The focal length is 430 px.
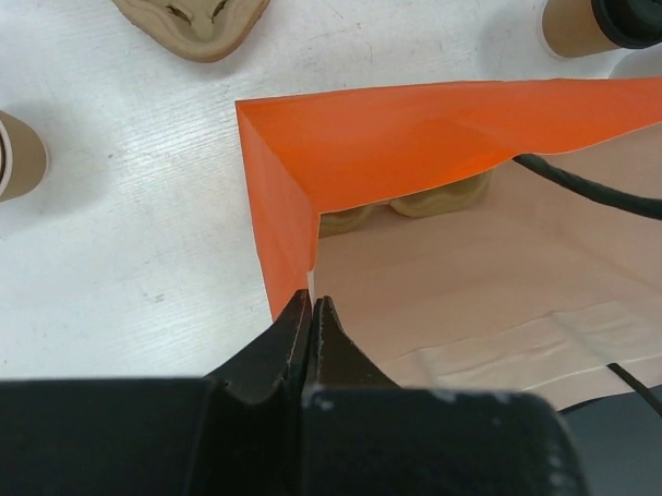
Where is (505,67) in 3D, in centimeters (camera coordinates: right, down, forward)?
(17.0, -17.6, 41.8)

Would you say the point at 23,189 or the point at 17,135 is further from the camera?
the point at 23,189

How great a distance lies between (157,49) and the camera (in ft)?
1.18

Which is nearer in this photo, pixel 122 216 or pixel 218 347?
pixel 122 216

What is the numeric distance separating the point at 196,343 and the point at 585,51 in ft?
1.46

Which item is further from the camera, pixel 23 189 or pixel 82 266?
pixel 82 266

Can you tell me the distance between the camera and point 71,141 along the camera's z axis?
0.36 m

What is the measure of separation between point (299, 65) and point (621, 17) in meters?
0.25

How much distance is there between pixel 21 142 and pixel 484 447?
0.36 metres

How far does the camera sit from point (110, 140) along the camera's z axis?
36.2 cm

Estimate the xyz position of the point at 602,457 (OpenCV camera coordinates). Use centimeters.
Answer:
(33.3, 25.7, 51.8)

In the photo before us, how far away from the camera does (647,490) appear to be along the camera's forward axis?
539mm

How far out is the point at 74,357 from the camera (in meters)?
0.38

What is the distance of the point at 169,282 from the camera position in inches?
15.32

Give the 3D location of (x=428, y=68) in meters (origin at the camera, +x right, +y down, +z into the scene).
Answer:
(0.091, -0.169, 0.404)

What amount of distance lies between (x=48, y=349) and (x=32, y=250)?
0.296 feet

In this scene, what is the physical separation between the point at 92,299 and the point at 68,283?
0.02 meters

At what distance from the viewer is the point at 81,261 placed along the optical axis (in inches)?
14.63

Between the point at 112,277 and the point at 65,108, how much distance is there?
0.481ft

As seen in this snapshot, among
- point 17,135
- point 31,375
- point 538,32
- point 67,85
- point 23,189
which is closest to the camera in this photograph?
point 17,135

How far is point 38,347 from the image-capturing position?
375 mm

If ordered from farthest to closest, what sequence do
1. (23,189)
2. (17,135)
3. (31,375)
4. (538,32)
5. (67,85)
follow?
(538,32), (31,375), (67,85), (23,189), (17,135)

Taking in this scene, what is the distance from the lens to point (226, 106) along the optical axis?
375 millimetres
